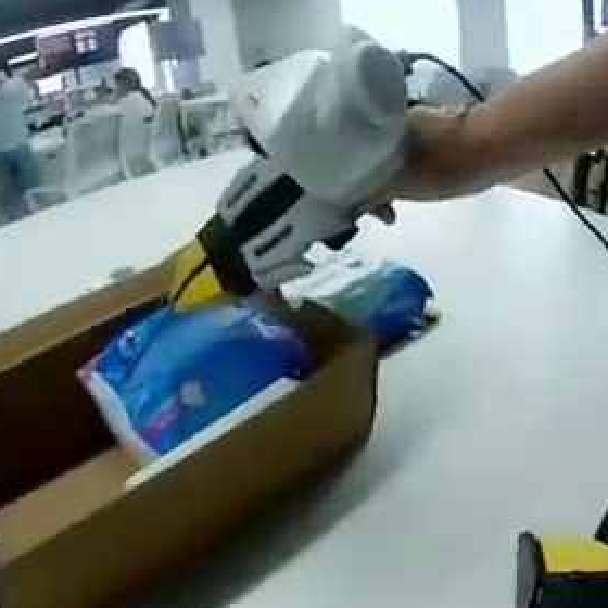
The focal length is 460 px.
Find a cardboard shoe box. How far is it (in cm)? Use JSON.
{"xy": [9, 457], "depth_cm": 29.9}
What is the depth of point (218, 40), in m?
5.772
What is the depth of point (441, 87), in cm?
369.8
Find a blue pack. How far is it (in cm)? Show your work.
Location: (174, 372)
Endpoints: (104, 414), (274, 318)
Size in the image = sqrt((274 - 104)^2 + (414 - 318)^2) = 195 px
Physical size ≈ 12.7 cm
Depth = focal length * physical size / size in the image = 460 * 12.7 / 195 = 30.0 cm
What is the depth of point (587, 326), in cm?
38.2
